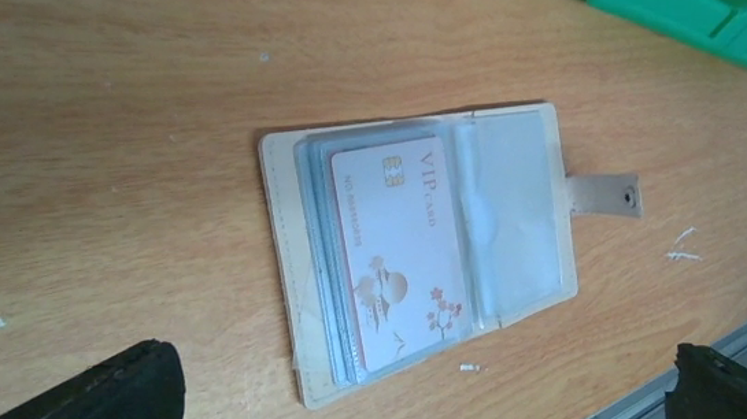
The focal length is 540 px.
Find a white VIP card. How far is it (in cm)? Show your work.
Position in the image: (411, 307)
Opposite edges: (384, 145), (417, 351)
Apparent size = √((417 − 384)² + (351 − 145)²) = 209 px
Physical size ≈ 8.5 cm
Depth = focal length × physical size ÷ apparent size = 540 × 8.5 ÷ 209 = 22.0 cm
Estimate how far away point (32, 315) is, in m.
0.154
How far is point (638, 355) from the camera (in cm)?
33.1
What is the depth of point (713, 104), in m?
0.387
